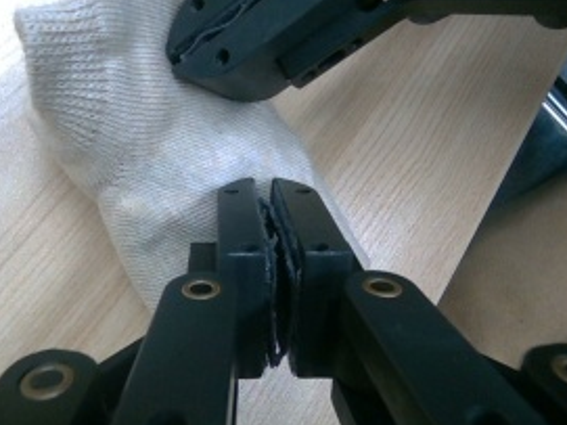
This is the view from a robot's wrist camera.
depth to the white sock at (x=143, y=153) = 3.5in.
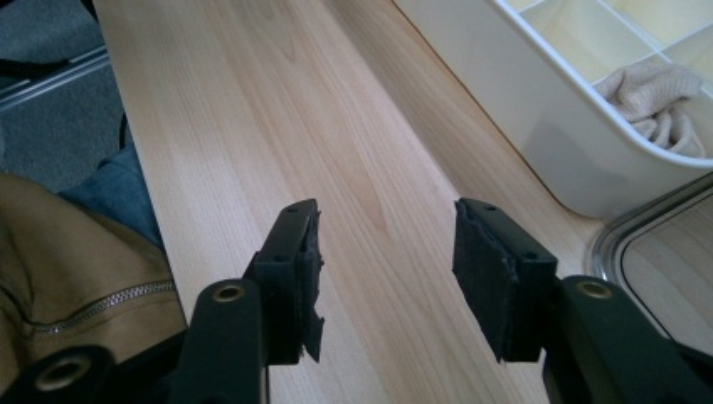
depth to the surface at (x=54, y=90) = 45.9in.
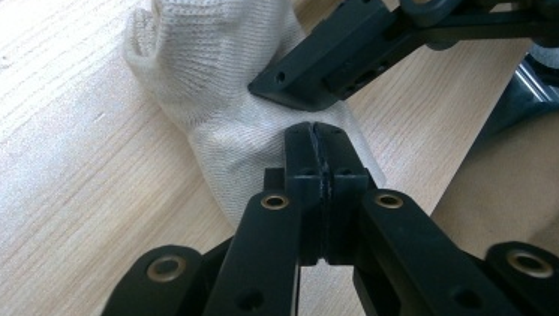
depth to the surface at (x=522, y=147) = 7.2in.
